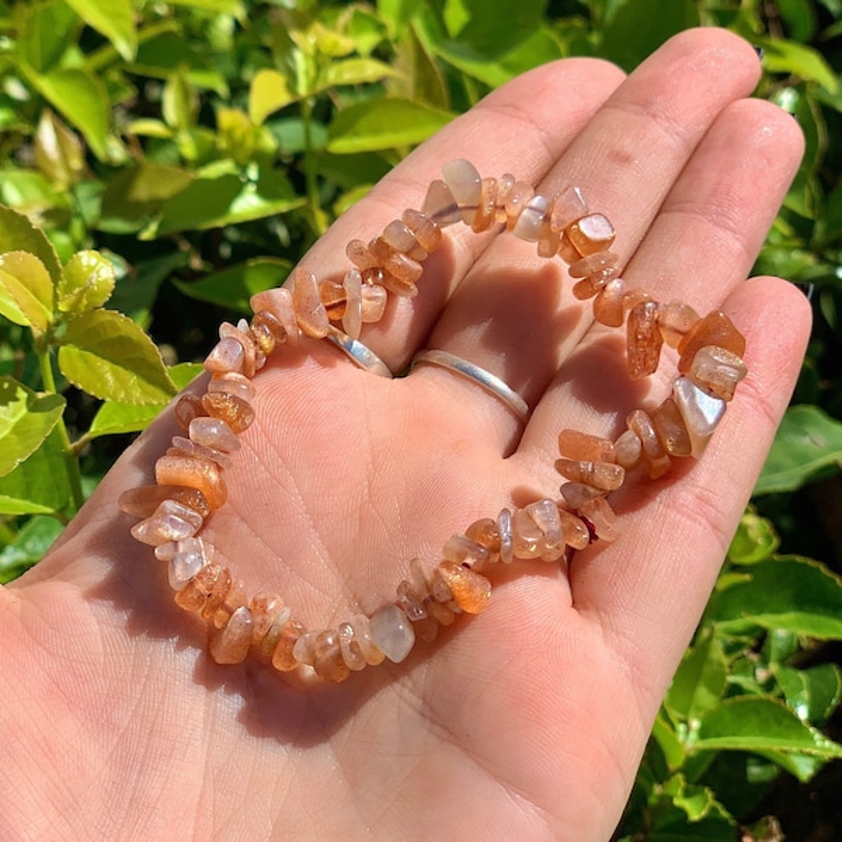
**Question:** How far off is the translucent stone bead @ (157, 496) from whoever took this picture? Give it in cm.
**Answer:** 23.1 cm.

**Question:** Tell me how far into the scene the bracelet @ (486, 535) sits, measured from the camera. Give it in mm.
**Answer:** 231 mm.

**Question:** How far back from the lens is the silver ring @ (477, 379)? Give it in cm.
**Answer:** 25.1 cm.

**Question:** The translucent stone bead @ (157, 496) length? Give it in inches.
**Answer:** 0.5 in.

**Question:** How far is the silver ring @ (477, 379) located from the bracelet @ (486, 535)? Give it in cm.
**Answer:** 3.2 cm.

